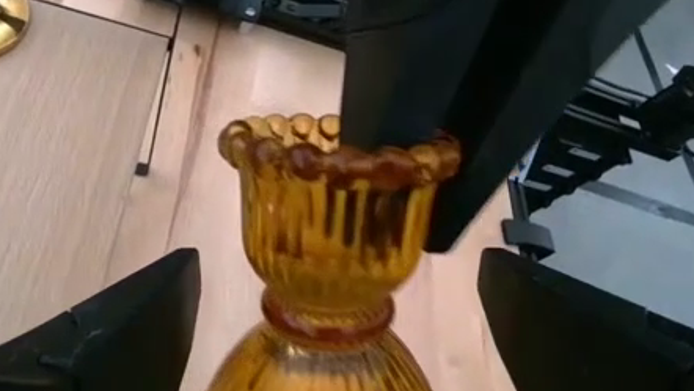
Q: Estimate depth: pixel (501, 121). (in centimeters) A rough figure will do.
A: 8 cm.
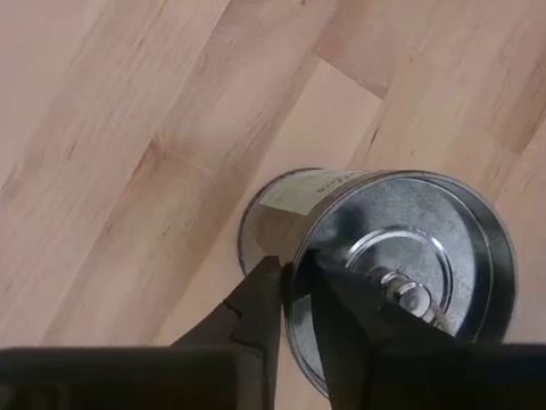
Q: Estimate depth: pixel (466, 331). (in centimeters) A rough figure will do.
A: 13 cm.
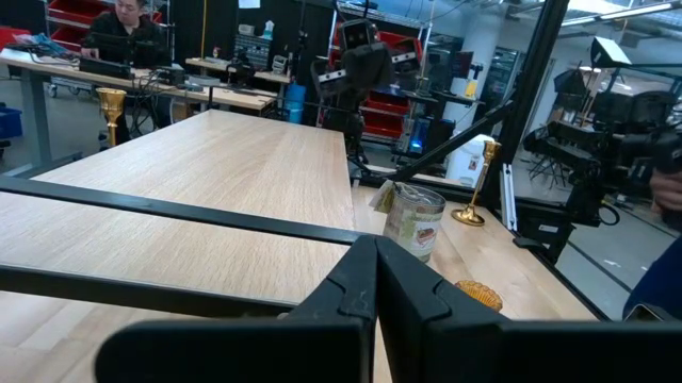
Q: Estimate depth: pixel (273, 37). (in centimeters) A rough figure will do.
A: 569 cm.
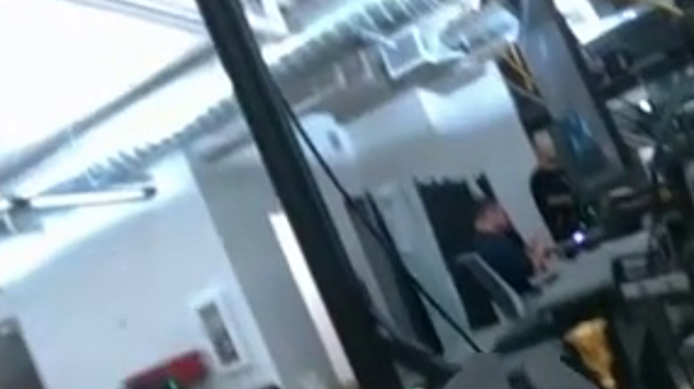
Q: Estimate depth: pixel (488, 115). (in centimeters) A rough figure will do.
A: 517 cm.
